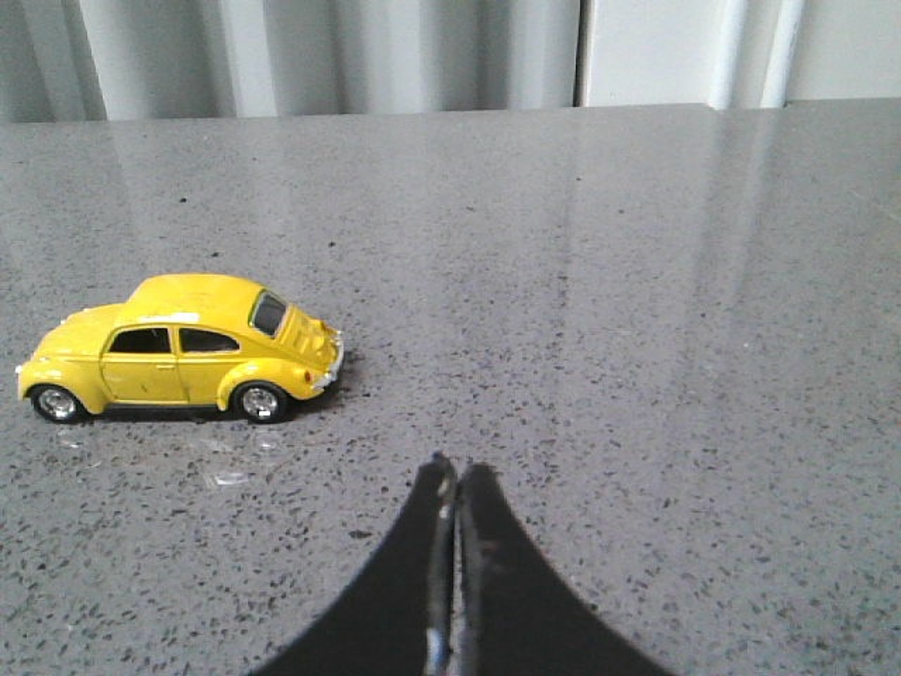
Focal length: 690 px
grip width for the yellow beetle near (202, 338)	4.7 centimetres
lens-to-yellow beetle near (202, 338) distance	23.1 centimetres
